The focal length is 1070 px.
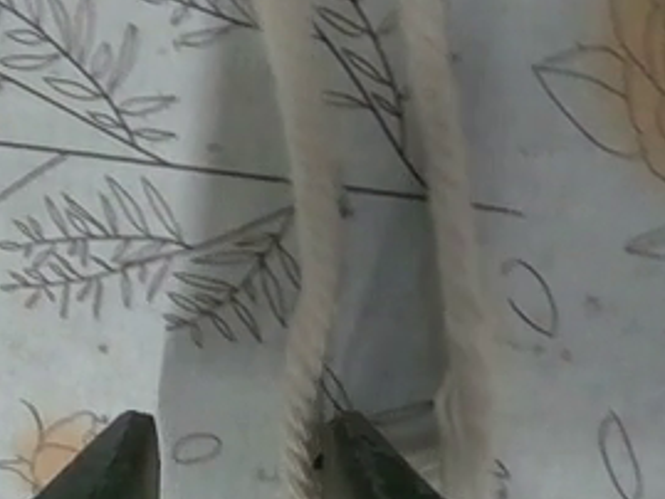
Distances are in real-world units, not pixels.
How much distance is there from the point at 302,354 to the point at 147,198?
0.102 ft

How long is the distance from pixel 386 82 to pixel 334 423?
45 millimetres

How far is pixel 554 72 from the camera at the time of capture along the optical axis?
13.3 cm

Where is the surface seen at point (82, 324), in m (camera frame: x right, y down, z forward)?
(-0.038, 0.011, 0.159)

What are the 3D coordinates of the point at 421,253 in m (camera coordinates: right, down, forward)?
(0.011, 0.001, 0.142)

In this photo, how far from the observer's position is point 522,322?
5.56 inches

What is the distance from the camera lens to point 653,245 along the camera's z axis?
0.134 metres

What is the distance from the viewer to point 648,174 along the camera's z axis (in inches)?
5.22

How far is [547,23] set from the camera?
0.431 ft

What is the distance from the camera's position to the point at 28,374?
16.4 cm

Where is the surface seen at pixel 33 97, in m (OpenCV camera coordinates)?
(-0.043, -0.022, 0.152)

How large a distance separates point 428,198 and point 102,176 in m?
0.047

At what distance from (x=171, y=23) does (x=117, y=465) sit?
2.41 inches

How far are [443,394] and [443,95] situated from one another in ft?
0.132

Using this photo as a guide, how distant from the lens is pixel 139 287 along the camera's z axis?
0.508 feet

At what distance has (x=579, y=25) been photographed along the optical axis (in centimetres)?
13.1

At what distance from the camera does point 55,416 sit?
16.5cm
